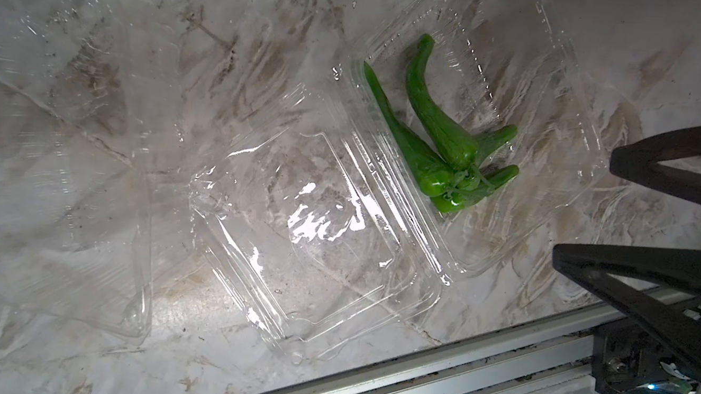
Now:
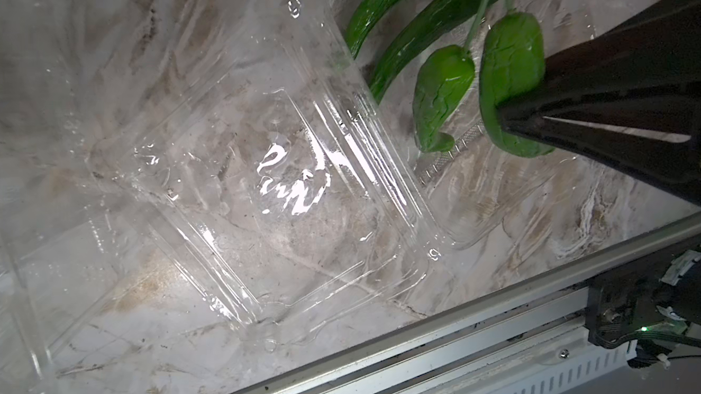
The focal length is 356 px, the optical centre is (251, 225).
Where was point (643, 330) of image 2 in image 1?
[648, 387]
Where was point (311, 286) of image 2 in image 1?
[338, 302]
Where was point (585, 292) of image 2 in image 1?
[591, 340]
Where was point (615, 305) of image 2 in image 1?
[619, 355]
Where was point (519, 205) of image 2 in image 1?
[525, 245]
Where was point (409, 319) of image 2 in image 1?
[425, 343]
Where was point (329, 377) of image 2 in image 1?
[347, 392]
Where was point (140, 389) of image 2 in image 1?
[175, 378]
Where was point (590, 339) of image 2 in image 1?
[597, 388]
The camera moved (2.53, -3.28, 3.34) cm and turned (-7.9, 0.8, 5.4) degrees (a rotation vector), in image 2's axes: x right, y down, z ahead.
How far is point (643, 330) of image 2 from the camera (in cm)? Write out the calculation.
Same point in image 1: (648, 387)
Lens distortion: small, but non-square pixels can throw off triangulation
Estimated depth ≈ 34.7 cm
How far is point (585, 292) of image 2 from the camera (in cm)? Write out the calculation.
Same point in image 1: (591, 340)
Lens distortion: small, but non-square pixels can throw off triangulation
Estimated depth ≈ 33.0 cm
